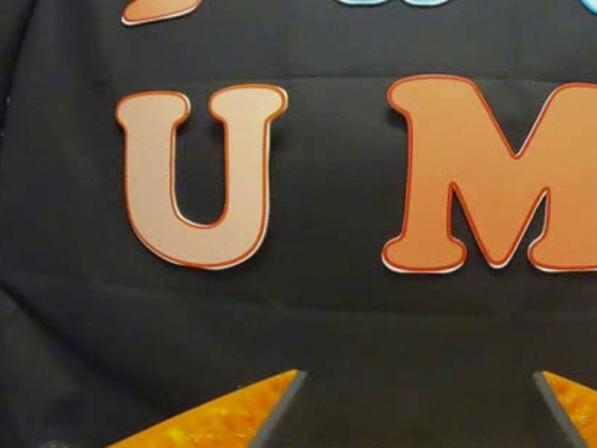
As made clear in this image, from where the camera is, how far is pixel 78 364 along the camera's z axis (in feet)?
2.93

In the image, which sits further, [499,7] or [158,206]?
[158,206]

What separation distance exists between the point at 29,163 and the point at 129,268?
362mm

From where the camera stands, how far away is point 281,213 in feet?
2.39

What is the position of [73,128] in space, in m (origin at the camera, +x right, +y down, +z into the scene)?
(-0.473, -0.202, 0.855)

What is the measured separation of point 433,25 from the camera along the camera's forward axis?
0.66 m

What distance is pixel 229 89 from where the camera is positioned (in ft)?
2.46

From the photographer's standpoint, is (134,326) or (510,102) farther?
(134,326)

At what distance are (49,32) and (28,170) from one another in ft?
1.14

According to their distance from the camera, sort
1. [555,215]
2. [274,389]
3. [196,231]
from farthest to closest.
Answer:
1. [196,231]
2. [555,215]
3. [274,389]

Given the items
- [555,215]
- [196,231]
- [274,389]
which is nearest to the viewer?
[274,389]

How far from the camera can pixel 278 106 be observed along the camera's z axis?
72.4 centimetres

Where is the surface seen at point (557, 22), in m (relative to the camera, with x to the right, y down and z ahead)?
(0.408, -0.377, 0.604)

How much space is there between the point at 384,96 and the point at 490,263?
13.14 inches

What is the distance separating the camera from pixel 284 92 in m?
0.72

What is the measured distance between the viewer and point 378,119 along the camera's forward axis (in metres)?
0.69

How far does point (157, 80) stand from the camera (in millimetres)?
795

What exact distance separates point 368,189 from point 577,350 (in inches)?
17.81

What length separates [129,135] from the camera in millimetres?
806

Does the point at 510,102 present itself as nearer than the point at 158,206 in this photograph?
Yes

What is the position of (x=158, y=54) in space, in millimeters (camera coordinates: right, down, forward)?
(-280, -346, 796)

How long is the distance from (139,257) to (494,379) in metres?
0.66

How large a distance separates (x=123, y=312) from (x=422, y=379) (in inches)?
21.87
